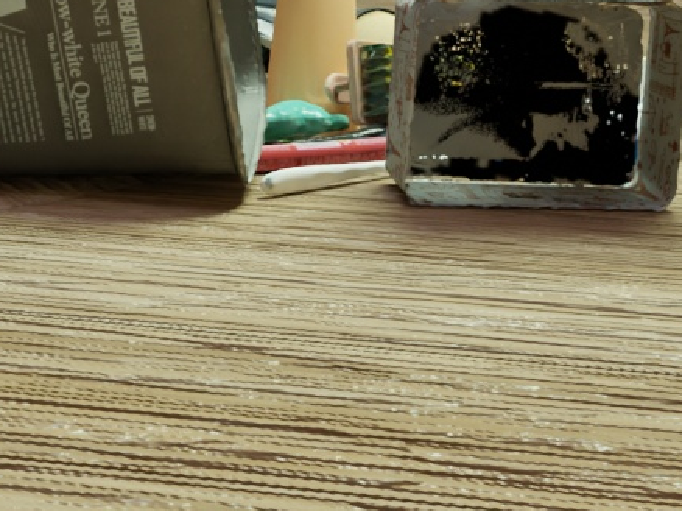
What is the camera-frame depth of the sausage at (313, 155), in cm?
96.4
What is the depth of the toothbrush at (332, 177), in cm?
92.4
